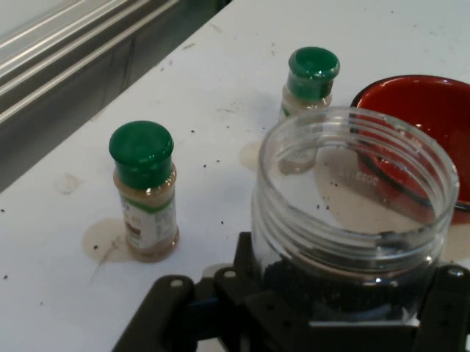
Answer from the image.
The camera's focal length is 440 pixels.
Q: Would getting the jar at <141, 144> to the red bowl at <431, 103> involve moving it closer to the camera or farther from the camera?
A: Farther.
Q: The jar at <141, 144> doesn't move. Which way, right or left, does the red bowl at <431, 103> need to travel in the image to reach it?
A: Left.
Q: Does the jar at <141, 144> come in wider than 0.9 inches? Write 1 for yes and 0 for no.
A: 1
